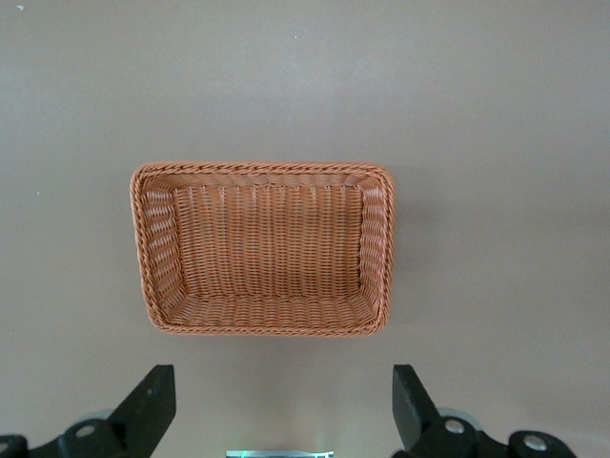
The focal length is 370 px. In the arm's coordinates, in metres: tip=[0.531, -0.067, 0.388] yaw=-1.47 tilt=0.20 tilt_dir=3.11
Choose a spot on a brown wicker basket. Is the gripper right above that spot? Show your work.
Brown wicker basket: pixel (153, 239)
Where the gripper would land: (307, 199)
Error right in the image ≈ -0.210 m
Error up in the image ≈ -0.042 m
Image right, in the arm's axes = (cos(yaw), sin(yaw)) = (cos(-1.47), sin(-1.47)) = (0.101, -0.995)
Image up, in the arm's axes = (-sin(yaw), cos(yaw)) = (0.995, 0.101)
Move = error right · image right + error up · image up = -0.210 · (0.101, -0.995) + (-0.042) · (0.995, 0.101) = (-0.063, 0.205) m
Target = tip + move = (0.531, -0.067) + (-0.063, 0.205) = (0.468, 0.138) m
Distance to move = √((-0.063)² + 0.205²) = 0.214 m
Lined up (within 0.02 m)? 0.214 ≥ 0.02, so no
